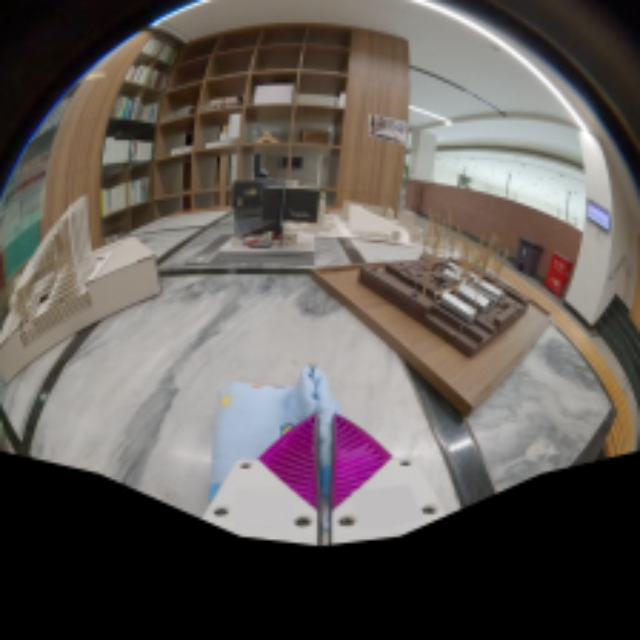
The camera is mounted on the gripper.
**At what distance from the camera does point [455, 195] appear, in m?**
5.1

**At what distance from the camera does point [392, 190] appear, in m?**
2.5

**At what distance from the camera does point [438, 367] appear, in m?**
0.3

**At what distance from the camera does point [381, 141] appear, in m?**
2.2

**At what distance from the camera does point [424, 141] appear, in m?**
5.5

**At what distance from the camera does point [418, 270] appear, in m?**
0.5

